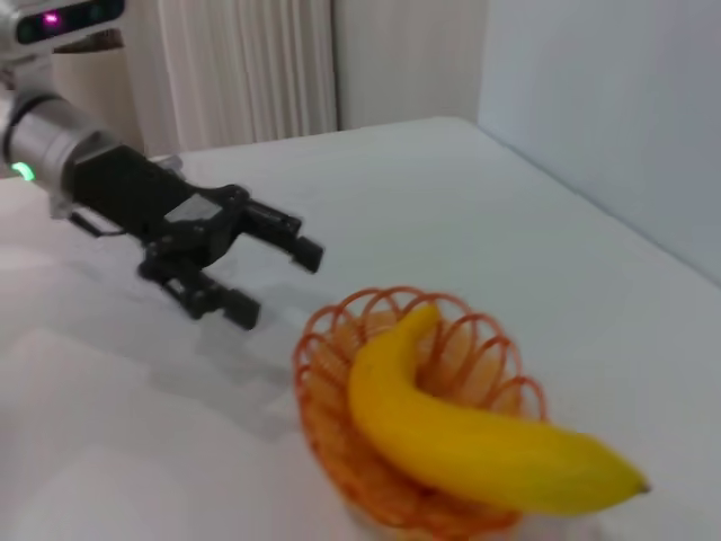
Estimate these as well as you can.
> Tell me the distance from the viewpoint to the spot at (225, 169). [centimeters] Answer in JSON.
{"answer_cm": 69.5}
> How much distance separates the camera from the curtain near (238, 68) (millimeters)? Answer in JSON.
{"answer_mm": 1305}
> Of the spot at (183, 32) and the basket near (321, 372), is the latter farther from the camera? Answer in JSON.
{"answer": false}
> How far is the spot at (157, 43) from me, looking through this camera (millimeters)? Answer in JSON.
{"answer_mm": 1296}
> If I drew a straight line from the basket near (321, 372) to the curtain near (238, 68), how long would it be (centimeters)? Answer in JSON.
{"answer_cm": 105.0}
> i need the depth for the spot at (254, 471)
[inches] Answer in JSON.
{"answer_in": 14.0}
